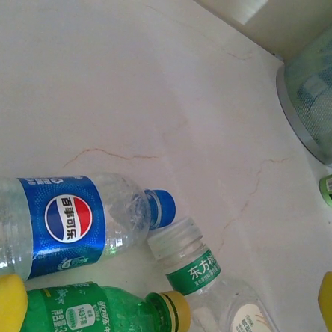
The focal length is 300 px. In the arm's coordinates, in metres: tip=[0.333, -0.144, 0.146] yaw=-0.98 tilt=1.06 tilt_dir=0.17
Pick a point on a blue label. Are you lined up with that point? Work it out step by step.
Blue label: at (39, 232)
Where the gripper would land if lowered straight down: (85, 302)
Offset right in the image ≈ -0.028 m
Offset up in the image ≈ 0.032 m
Image right, in the arm's axes = (cos(yaw), sin(yaw)) = (cos(-0.98), sin(-0.98)) = (0.557, -0.830)
Image up, in the arm's axes = (-sin(yaw), cos(yaw)) = (0.830, 0.557)
Move = offset right × image right + offset up × image up = -0.028 × (0.557, -0.830) + 0.032 × (0.830, 0.557) = (0.011, 0.041) m
Goal = tip + move = (0.333, -0.144) + (0.011, 0.041) = (0.344, -0.103) m
Length of the move = √(0.011² + 0.041²) = 0.042 m
Lined up (within 0.02 m)? 0.042 ≥ 0.02, so no
